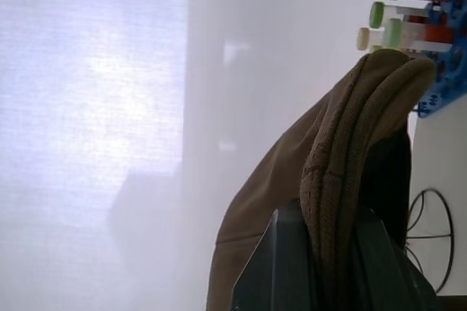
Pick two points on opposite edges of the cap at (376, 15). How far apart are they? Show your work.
Physical size ≈ 3.4 cm
Edges: (376, 2), (376, 28)
Apparent size = 28 − 2 = 26 px
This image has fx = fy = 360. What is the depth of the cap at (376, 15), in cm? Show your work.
Depth = focal length × physical size ÷ apparent size = 360 × 3.4 ÷ 26 = 47.1 cm
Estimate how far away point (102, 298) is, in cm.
82.3
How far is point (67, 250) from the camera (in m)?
0.793
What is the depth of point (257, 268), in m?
0.065
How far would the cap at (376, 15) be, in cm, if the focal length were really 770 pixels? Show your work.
Depth = focal length × physical size ÷ apparent size = 770 × 3.4 ÷ 26 = 100.7 cm
